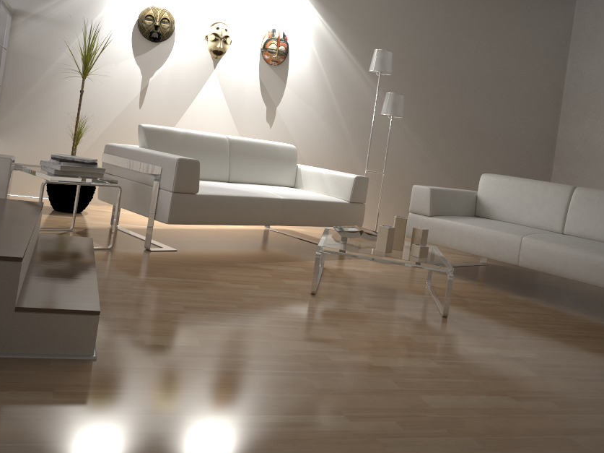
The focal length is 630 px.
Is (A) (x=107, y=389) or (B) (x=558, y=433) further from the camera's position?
(B) (x=558, y=433)

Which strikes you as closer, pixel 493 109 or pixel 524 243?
pixel 524 243

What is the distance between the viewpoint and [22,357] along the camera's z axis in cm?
198

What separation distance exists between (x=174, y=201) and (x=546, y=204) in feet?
8.77

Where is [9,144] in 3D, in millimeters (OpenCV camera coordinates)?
(-2367, -661, 5030)

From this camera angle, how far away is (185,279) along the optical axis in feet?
10.7

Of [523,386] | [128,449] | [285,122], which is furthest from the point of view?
[285,122]

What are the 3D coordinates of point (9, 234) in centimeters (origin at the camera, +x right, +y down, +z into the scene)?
(-103, 3, 223)

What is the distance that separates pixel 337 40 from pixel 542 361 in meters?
3.84

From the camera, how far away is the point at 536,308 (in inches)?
152

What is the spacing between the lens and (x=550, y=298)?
14.0 ft

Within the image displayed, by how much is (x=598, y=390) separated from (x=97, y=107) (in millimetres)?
4213

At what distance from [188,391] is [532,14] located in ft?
19.5

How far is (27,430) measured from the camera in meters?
1.58

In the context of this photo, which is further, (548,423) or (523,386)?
(523,386)

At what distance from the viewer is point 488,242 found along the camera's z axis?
4.25m

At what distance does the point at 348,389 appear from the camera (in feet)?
7.07

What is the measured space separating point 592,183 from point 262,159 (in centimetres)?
351

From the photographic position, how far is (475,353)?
276 centimetres

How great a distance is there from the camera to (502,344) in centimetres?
296

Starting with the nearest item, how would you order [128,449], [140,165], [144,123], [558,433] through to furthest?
[128,449] → [558,433] → [140,165] → [144,123]

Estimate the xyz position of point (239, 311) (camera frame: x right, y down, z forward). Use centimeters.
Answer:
(-28, 36, 284)

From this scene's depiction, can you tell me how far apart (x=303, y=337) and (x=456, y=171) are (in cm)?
428
